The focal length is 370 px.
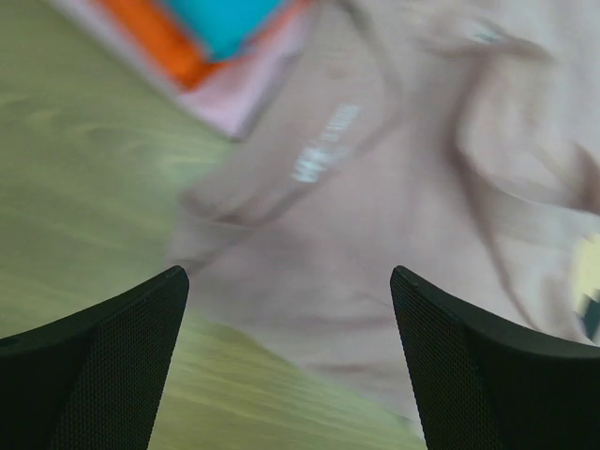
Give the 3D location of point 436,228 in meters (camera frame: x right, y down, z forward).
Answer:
(0.086, -0.001, 0.235)

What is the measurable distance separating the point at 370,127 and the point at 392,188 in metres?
0.040

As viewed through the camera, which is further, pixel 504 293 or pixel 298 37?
pixel 504 293

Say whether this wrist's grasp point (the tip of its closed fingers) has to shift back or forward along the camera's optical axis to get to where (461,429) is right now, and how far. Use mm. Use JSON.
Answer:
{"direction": "back", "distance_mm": 64}

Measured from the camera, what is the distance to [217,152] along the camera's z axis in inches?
8.52

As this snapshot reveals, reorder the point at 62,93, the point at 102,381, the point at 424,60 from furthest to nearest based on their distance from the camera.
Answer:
the point at 424,60 > the point at 62,93 > the point at 102,381

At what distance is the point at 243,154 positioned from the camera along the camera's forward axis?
0.218 metres

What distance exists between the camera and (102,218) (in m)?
0.212

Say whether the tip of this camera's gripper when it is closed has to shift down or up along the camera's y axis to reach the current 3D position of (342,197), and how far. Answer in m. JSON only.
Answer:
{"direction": "up", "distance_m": 0.038}

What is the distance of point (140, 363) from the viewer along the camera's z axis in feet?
0.352

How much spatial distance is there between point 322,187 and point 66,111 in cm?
15.4

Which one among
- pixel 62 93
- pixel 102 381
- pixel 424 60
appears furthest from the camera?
pixel 424 60

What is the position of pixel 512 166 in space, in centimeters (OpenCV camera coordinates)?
(13.7, -4.1, 23.8)

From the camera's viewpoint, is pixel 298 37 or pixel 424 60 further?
pixel 424 60

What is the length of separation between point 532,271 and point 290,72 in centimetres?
20.4

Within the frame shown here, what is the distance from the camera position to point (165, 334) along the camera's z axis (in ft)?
0.413

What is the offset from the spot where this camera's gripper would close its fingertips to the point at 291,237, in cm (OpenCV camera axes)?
(-0.1, -1.4, 7.5)

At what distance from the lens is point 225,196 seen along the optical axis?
0.219m

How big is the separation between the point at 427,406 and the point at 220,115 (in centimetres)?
17.0

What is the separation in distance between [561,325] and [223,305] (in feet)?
0.749

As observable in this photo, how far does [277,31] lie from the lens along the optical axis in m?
0.196

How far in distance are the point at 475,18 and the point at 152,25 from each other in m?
0.194

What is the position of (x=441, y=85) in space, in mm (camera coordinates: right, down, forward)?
(87, -90, 229)

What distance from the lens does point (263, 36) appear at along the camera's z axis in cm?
19.3

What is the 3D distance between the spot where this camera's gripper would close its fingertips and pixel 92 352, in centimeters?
7.9

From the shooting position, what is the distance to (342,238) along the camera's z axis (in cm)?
22.8

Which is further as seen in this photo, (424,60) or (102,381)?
(424,60)
